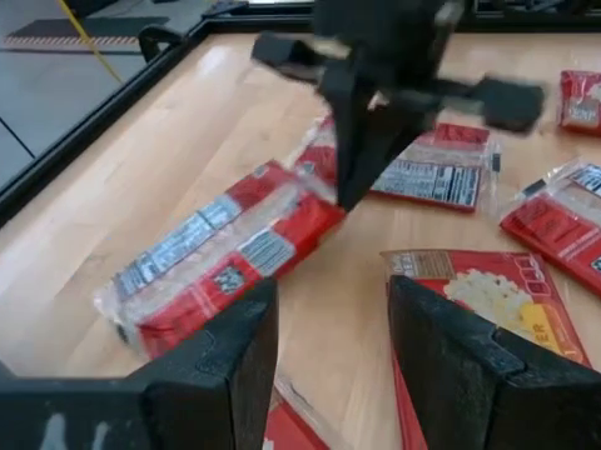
Q1. Less than 0.8 m between the lens and point (298,116)?
A1. yes

Q2. What distance separates point (284,201) from the camera (meters)?
A2. 0.289 m

Q3. Find the depth of point (422,371). Give it in meters.
A3. 0.084 m

Q4. What is the Euclidean distance between point (378,201) and point (217,355) (meters)?
A4. 0.282 m

Q5. What's the z-distance of point (217,355) from the camera (meters)?
A5. 0.064 m

Q6. I'd like the distance from the camera to point (378,201). Give it in meters.
A6. 0.332 m

Q7. Quick one: depth of point (582,161) (meters)?
A7. 0.333 m

